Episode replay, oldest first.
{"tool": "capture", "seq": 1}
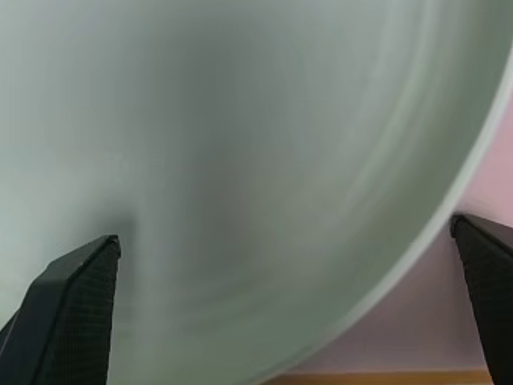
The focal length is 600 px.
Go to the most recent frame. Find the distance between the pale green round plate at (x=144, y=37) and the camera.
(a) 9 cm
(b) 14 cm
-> (b) 14 cm
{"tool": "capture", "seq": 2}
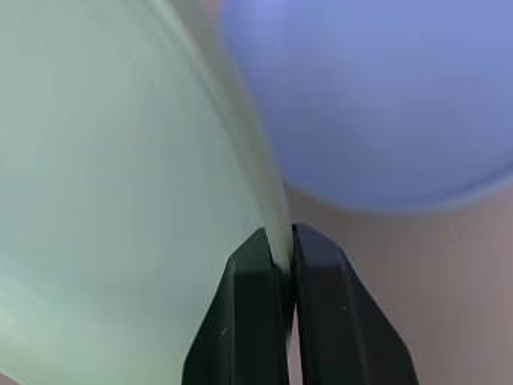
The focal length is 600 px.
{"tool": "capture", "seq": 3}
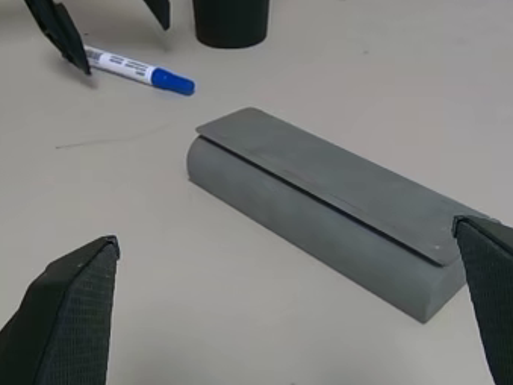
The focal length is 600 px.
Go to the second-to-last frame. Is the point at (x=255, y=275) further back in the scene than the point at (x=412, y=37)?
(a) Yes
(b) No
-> (b) No
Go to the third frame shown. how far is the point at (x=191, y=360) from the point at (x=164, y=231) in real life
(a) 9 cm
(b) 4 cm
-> (a) 9 cm
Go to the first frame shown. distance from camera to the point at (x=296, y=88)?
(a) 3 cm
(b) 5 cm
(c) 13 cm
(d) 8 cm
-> (c) 13 cm
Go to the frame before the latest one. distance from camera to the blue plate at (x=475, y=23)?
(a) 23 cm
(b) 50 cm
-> (a) 23 cm
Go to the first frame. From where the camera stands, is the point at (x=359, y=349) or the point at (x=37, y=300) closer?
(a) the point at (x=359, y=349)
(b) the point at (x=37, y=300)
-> (b) the point at (x=37, y=300)
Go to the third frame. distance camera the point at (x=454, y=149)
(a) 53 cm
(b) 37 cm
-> (b) 37 cm
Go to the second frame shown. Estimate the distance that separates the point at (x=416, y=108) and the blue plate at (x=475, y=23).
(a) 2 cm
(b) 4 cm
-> (b) 4 cm
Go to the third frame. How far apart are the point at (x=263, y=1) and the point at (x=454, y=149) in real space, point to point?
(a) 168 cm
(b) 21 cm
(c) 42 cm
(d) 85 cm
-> (b) 21 cm
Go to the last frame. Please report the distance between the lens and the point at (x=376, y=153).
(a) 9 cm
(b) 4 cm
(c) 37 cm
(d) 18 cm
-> (c) 37 cm
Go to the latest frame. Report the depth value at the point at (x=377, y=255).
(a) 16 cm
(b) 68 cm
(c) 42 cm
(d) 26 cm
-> (d) 26 cm
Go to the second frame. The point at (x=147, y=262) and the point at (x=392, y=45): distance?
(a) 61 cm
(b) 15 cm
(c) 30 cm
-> (b) 15 cm
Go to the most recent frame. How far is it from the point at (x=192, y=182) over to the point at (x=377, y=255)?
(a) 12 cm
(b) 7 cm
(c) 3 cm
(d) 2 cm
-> (a) 12 cm
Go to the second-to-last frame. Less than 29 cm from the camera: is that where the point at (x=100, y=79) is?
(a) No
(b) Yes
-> (b) Yes
